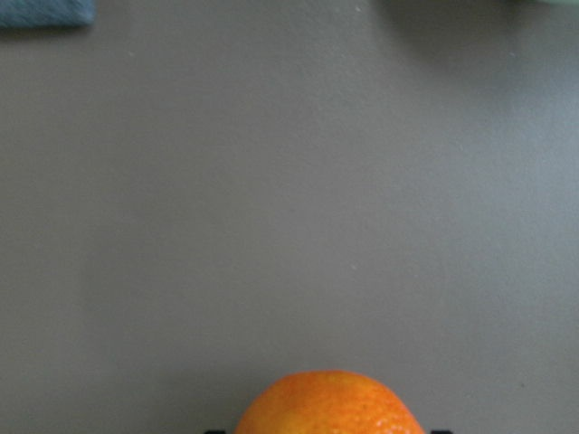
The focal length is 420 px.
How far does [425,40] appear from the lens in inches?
7.61

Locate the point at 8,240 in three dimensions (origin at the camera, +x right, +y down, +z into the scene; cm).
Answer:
(-11.9, 1.0, 17.6)

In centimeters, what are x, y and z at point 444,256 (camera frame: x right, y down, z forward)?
(6.8, 1.8, 18.5)

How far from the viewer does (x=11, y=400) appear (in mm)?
170

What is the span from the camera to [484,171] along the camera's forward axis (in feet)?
0.621

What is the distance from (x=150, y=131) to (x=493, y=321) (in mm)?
172

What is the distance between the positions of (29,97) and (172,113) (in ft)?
0.203

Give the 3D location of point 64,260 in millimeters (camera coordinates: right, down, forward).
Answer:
(-95, 19, 176)

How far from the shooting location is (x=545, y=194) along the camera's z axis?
0.623 ft

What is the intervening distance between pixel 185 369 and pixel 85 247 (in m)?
0.066

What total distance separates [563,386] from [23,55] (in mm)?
278

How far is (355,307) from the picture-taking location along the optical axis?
0.593 ft

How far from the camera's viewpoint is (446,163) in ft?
0.619

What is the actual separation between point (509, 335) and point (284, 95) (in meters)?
0.146

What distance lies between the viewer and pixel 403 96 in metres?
0.190

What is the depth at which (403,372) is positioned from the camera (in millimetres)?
179

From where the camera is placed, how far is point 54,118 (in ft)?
0.593

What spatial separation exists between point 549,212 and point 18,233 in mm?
233
